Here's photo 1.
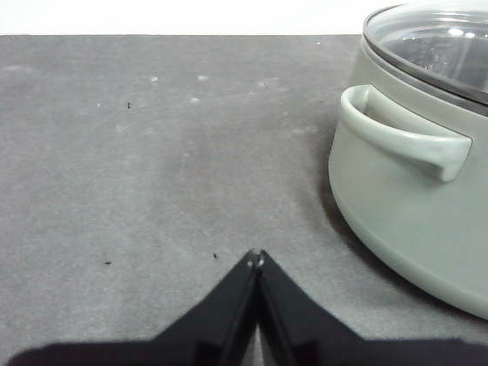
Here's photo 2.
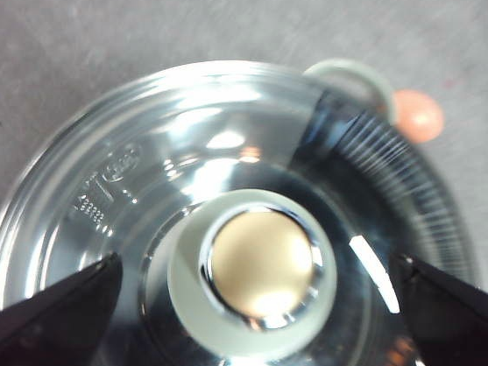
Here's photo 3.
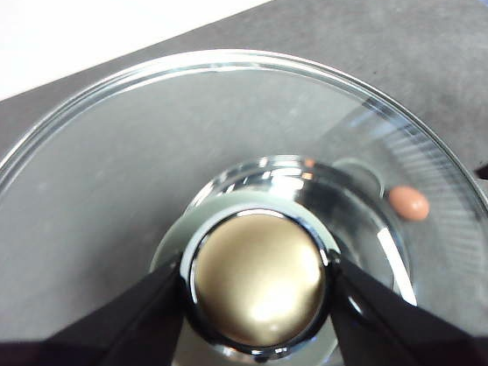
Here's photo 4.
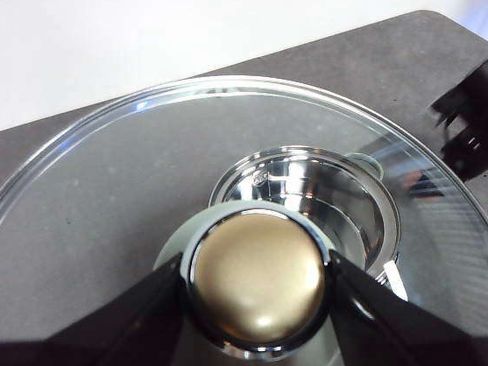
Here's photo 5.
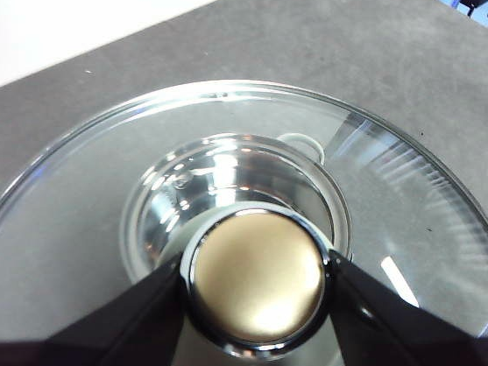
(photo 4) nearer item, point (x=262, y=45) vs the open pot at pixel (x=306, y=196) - The open pot at pixel (x=306, y=196).
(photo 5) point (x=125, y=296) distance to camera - 9.9 centimeters.
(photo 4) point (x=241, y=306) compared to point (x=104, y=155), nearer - Point (x=241, y=306).
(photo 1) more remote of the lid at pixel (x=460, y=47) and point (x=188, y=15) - Point (x=188, y=15).
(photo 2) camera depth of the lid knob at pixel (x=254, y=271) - 14.5 centimeters.
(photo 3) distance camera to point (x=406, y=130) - 24.1 centimeters.
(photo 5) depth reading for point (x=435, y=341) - 7.2 centimeters.
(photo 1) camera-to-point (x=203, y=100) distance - 48.2 centimeters.
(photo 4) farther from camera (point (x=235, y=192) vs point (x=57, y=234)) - Point (x=57, y=234).
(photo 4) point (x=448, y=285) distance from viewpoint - 55.8 centimeters.
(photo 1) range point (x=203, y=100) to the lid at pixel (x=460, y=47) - 27.6 centimeters.
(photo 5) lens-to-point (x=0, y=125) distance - 65.7 centimeters.
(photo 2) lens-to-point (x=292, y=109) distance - 24.4 centimeters.
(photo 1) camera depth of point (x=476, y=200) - 18.9 centimeters.
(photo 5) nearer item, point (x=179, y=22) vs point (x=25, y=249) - Point (x=25, y=249).
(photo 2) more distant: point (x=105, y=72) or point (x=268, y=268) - Point (x=105, y=72).
